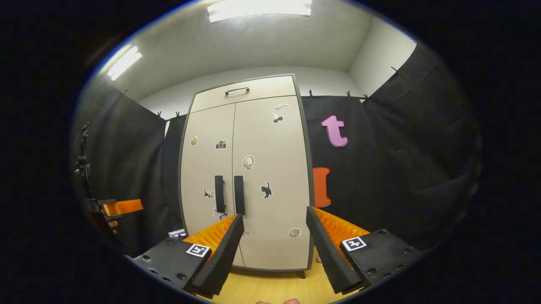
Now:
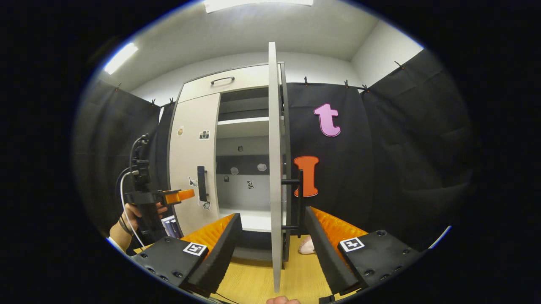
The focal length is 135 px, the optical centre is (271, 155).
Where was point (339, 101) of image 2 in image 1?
[344, 112]
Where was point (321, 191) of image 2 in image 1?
[334, 200]
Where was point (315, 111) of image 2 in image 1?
[323, 123]
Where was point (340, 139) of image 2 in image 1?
[348, 149]
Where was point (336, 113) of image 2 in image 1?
[342, 124]
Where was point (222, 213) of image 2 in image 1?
hidden
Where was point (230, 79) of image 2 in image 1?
[244, 90]
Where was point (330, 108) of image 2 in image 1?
[336, 119]
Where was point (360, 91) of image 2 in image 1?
[362, 101]
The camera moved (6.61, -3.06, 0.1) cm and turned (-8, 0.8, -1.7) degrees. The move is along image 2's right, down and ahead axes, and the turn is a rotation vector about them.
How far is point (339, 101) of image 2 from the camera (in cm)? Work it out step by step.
In image 1: (344, 112)
Lens distortion: too large to triangulate
Estimated depth ≈ 89.0 cm
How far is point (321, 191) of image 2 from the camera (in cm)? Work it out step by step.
In image 1: (334, 200)
Lens distortion: too large to triangulate
Estimated depth ≈ 85.2 cm
